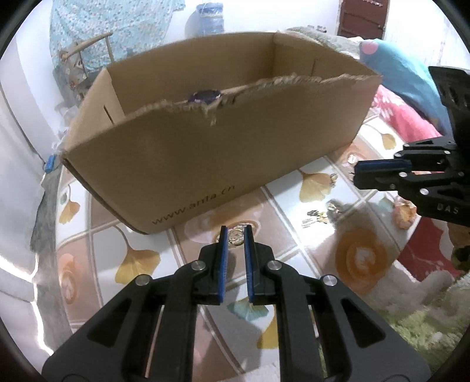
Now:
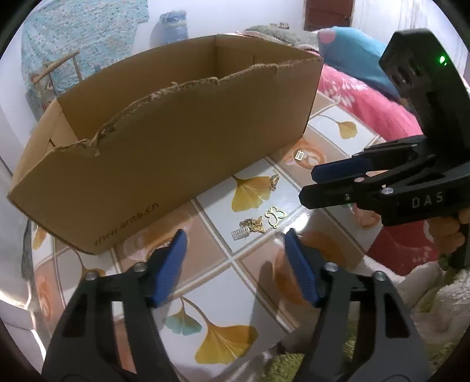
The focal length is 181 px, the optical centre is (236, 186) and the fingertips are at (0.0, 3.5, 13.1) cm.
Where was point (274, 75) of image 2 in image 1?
[352, 86]
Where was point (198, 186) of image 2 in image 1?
[270, 175]
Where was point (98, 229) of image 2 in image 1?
[163, 206]
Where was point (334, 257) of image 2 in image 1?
[380, 253]
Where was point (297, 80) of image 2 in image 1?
[362, 92]
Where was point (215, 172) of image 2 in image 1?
[288, 163]
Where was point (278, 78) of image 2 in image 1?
[352, 88]
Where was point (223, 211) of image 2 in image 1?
[292, 200]
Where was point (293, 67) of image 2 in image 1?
[364, 81]
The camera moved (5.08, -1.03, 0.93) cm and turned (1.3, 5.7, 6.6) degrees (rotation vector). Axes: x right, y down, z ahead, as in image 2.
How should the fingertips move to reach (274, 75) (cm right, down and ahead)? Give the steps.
Match in image 1: (352, 86)
Lens distortion: too large to triangulate
Estimated depth ≈ 12.2 cm
Right of the camera ≈ 3.0 cm
Down from the camera ≈ -8.9 cm
From the fingertips = (right, down, depth) - fingertips = (3.0, -8.9, 12.2) - (0.0, 3.5, 13.1) = (3.0, -12.4, -0.9) cm
Between the fingers? no
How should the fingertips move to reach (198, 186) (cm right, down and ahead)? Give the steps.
Match in image 1: (270, 175)
Lens distortion: small
Without the rotation = (270, 175) rotated by (-1.3, -5.7, -6.6) degrees = (250, 176)
Parallax in x = 250 - 198 = 52 px
Pixels from centre = 250 - 236 = 14 px
Depth = (focal length * move right - pixels from centre * move ahead) / parallax = (181 * 5.08 - 14 * 0.93) / 52 = (919.48 - 13.02) / 52 = 906.46 / 52 = 17.4 cm
Right of the camera = (x - centre x) * depth / focal length = (198 - 236) * 17.4 / 181 = -3.7 cm
Down from the camera = (y - centre y) * depth / focal length = (186 - 186) * 17.4 / 181 = 0.0 cm
From the fingertips = (right, down, depth) - fingertips = (-3.7, 0.0, 17.4) - (0.0, 3.5, 13.1) = (-3.7, -3.5, 4.3) cm
Between the fingers? no
